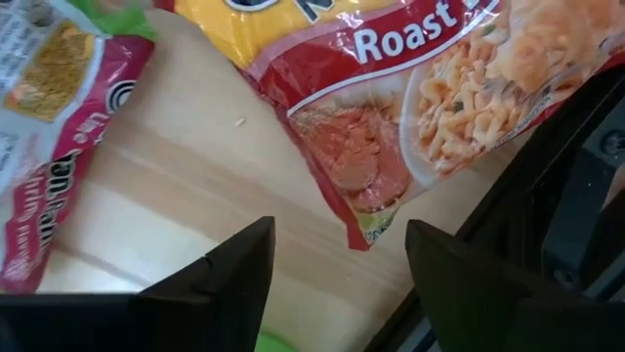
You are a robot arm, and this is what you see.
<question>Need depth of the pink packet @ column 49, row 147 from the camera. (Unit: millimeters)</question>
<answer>The camera is 111 millimeters from the pink packet @ column 49, row 147.</answer>
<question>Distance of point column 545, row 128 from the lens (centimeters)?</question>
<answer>Approximately 12.9 centimeters.</answer>
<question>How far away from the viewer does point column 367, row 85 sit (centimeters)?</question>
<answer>About 9.5 centimeters.</answer>
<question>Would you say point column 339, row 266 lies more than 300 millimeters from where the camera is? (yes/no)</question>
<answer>no</answer>
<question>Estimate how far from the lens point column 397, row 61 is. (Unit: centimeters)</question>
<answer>Its depth is about 9.3 centimeters.</answer>
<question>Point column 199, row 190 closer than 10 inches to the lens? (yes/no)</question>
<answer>yes</answer>
